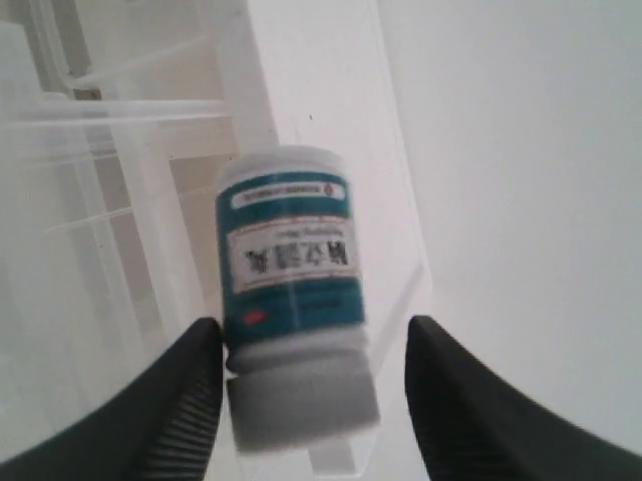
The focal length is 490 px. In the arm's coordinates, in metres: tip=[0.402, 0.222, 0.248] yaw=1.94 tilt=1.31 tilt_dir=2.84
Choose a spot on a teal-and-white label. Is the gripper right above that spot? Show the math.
Teal-and-white label: at (290, 250)
Spot straight below the gripper: (317, 351)
Gap right in the picture ≈ -0.021 m
Gap up in the picture ≈ 0.017 m
Picture right, in the arm's axes = (cos(yaw), sin(yaw)) = (cos(1.94), sin(1.94)) = (-0.361, 0.933)
Picture up, in the arm's axes = (-sin(yaw), cos(yaw)) = (-0.933, -0.361)
Move = gap right × picture right + gap up × picture up = -0.021 × (-0.361, 0.933) + 0.017 × (-0.933, -0.361) = (-0.008, -0.026) m
Target = tip + move = (0.402, 0.222) + (-0.008, -0.026) = (0.394, 0.196) m
Distance to move = √((-0.008)² + (-0.026)²) = 0.027 m
Lined up (within 0.02 m)? 0.027 ≥ 0.02, so no
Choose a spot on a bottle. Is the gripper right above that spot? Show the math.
Bottle: at (292, 307)
Spot straight below the gripper: (317, 351)
Gap right in the picture ≈ -0.017 m
Gap up in the picture ≈ 0.006 m
Picture right, in the arm's axes = (cos(yaw), sin(yaw)) = (cos(1.94), sin(1.94)) = (-0.361, 0.933)
Picture up, in the arm's axes = (-sin(yaw), cos(yaw)) = (-0.933, -0.361)
Move = gap right × picture right + gap up × picture up = -0.017 × (-0.361, 0.933) + 0.006 × (-0.933, -0.361) = (0.001, -0.018) m
Target = tip + move = (0.402, 0.222) + (0.001, -0.018) = (0.403, 0.204) m
Distance to move = √(0.001² + (-0.018)²) = 0.018 m
Lined up (within 0.02 m)? 0.018 < 0.02, so yes
